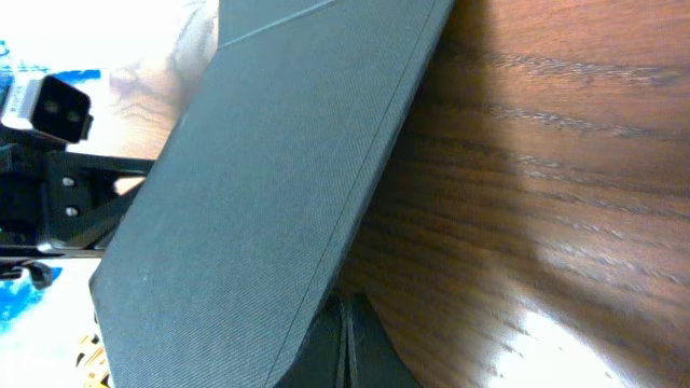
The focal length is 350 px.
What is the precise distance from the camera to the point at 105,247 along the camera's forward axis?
0.25m

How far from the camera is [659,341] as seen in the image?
0.07 m

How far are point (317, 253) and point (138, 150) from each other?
0.51 meters

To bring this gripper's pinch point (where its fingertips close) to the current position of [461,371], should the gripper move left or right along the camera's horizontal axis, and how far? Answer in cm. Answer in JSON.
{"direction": "right", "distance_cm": 3.8}

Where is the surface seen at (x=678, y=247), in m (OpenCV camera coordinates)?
(0.067, 0.011, 0.069)

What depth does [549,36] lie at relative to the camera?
86mm

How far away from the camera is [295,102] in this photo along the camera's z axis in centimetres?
13.0

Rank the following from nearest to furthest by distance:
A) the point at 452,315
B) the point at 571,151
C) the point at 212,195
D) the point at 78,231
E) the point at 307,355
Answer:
the point at 307,355 < the point at 571,151 < the point at 452,315 < the point at 212,195 < the point at 78,231

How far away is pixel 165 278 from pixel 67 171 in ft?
0.51

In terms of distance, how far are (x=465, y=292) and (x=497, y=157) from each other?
42mm

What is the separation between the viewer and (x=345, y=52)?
12.0 cm

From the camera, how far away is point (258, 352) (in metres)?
0.09

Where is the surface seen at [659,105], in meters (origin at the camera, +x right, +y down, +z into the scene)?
(0.065, -0.018, 0.071)

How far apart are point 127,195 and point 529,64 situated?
0.25 m

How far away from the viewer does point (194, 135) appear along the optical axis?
7.97 inches

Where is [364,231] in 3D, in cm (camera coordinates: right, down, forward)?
(0.9, 1.6, 14.0)

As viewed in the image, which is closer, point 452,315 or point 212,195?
point 452,315

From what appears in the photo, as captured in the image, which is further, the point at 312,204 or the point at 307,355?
the point at 312,204

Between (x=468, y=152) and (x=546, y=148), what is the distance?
0.070ft

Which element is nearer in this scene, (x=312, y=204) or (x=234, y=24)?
(x=312, y=204)

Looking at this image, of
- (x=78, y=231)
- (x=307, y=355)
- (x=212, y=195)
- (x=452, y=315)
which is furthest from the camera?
(x=78, y=231)

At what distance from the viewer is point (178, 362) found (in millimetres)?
110

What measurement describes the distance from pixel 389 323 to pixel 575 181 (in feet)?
0.27

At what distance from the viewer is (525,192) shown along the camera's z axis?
0.09m

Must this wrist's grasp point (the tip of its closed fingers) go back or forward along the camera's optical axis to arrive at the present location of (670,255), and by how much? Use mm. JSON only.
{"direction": "back", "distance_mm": 24}

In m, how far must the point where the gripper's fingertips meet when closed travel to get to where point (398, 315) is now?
0.04

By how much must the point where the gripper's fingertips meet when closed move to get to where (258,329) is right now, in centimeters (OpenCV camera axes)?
(-2.2, 0.1, -0.3)
